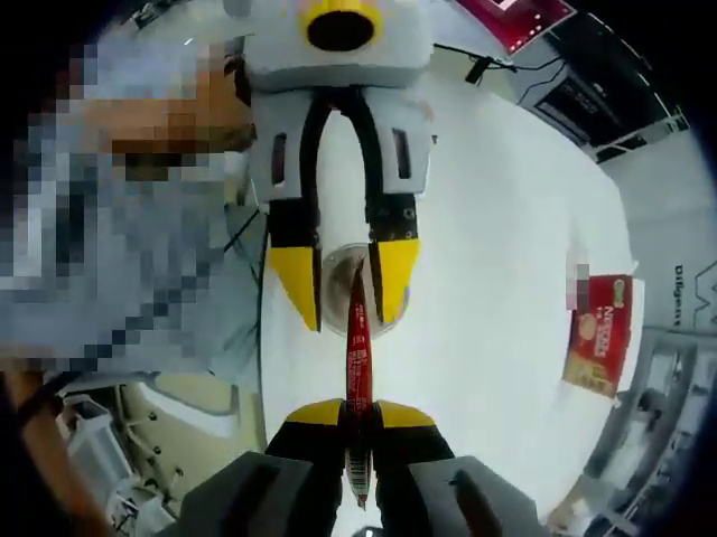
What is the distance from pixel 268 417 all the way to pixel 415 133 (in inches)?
15.24

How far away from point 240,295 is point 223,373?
181mm

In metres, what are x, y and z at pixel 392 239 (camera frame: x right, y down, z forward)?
(0.016, -0.024, 0.112)

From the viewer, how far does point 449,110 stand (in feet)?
1.12

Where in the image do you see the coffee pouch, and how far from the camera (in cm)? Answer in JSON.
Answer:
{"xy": [357, 347], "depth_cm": 12.0}

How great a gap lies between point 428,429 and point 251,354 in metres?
0.45

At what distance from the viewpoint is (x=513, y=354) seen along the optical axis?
354 mm

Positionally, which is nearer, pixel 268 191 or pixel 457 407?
pixel 268 191

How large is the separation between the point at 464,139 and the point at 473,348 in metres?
0.37

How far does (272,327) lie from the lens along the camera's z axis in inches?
12.27

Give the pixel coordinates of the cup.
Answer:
(336, 292)

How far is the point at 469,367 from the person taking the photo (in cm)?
34.4

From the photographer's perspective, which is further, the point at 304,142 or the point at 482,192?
the point at 482,192

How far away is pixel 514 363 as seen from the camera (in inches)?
13.98

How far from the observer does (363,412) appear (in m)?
0.10

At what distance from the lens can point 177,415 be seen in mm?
376

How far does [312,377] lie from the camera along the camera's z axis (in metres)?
0.32

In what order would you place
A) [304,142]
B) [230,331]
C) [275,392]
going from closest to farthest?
[304,142] → [275,392] → [230,331]

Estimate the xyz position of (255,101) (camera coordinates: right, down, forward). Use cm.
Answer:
(-4.9, -8.8, 7.6)
